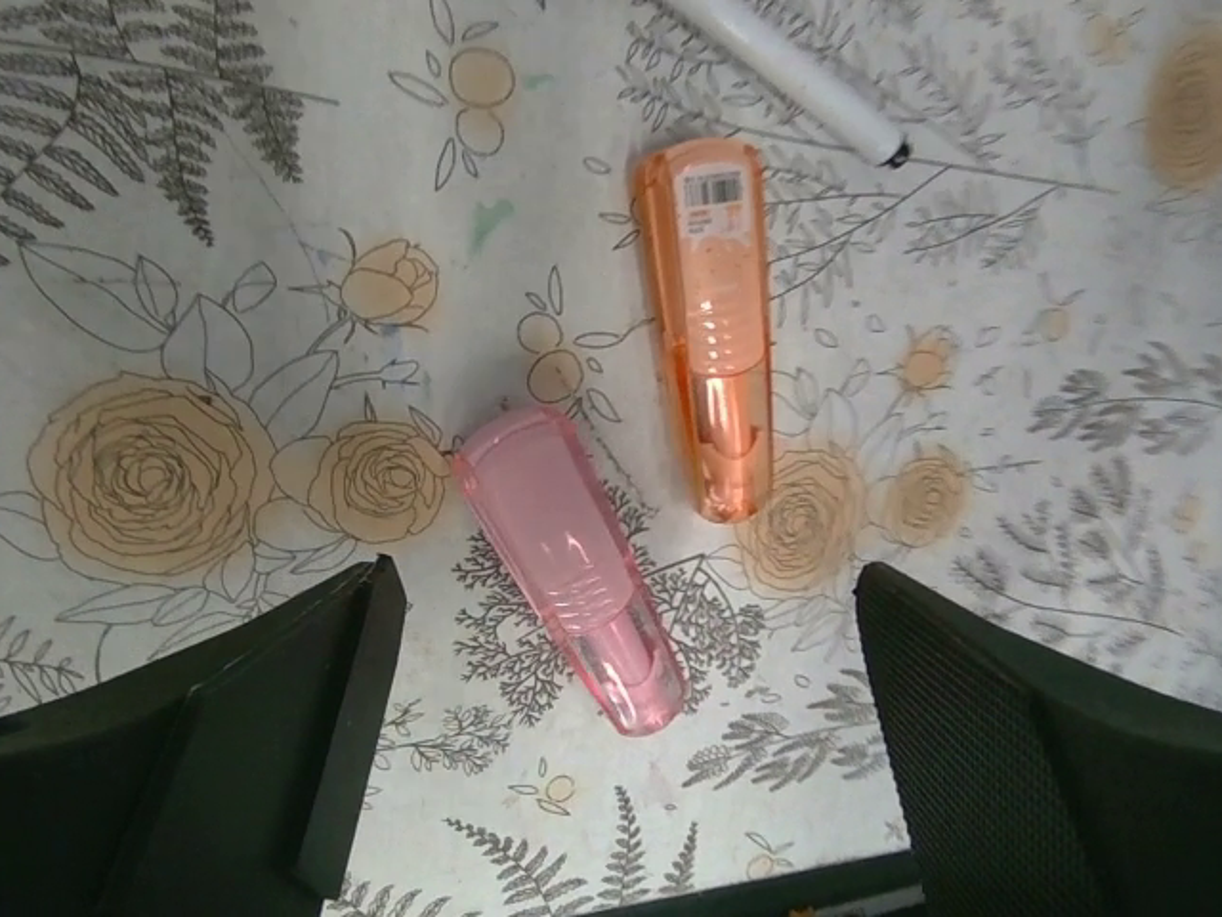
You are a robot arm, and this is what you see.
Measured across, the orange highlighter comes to 2.3 cm.
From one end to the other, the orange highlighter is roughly 8.3 cm.
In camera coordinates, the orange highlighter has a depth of 16.8 cm.
